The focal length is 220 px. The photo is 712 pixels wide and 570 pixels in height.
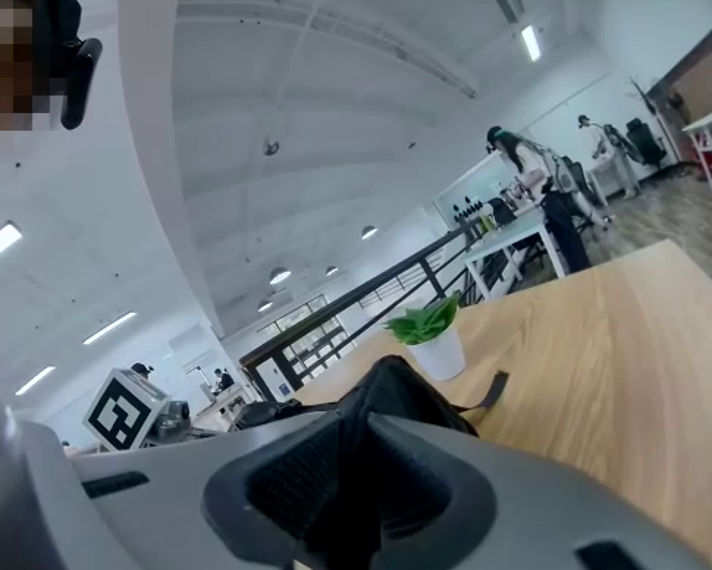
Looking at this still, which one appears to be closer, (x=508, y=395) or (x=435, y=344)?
(x=508, y=395)

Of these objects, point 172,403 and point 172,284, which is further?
point 172,284

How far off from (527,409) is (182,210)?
6.331 ft

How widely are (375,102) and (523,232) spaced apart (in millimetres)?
3336

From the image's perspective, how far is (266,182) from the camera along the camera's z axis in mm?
3791

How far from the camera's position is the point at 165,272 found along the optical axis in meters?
3.69

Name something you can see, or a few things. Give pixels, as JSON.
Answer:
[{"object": "black strap", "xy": [354, 516]}]

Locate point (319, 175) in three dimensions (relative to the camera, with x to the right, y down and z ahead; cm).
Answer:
(-77.1, -234.1, 449.9)

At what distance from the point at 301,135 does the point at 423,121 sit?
2.94 m

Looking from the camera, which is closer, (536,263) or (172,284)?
(536,263)

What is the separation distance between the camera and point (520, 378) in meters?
0.28

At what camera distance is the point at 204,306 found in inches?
129.86

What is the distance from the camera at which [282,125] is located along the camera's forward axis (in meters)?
2.82

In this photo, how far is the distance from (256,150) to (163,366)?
470.1 cm

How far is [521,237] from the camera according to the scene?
156.6 cm

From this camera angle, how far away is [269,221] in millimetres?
4831

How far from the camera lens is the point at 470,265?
76.48 inches

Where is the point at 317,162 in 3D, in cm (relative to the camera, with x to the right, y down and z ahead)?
(-73.9, -242.4, 409.7)
